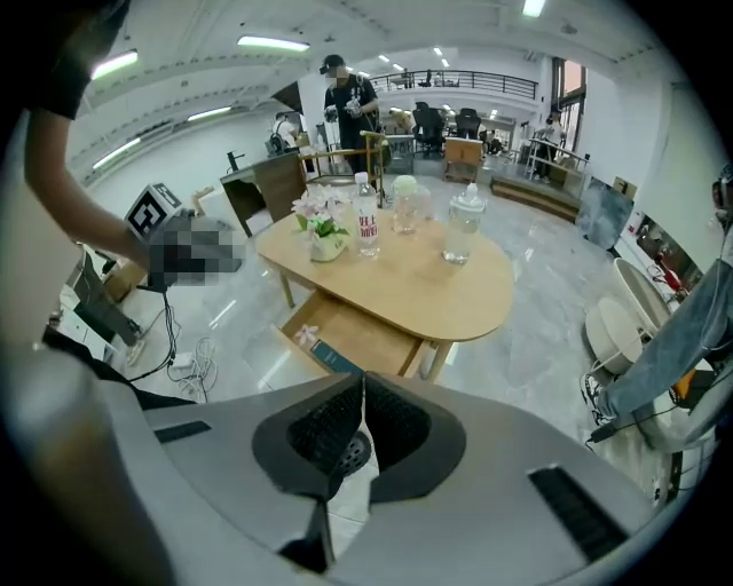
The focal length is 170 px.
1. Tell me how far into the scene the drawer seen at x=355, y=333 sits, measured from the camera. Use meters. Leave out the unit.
0.456
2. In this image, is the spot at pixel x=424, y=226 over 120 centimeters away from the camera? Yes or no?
no
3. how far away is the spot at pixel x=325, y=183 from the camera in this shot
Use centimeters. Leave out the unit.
128.3
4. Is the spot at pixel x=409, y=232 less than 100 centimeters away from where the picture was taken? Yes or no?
yes
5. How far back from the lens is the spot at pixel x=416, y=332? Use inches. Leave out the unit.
12.6
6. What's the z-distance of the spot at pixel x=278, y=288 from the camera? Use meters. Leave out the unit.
1.122
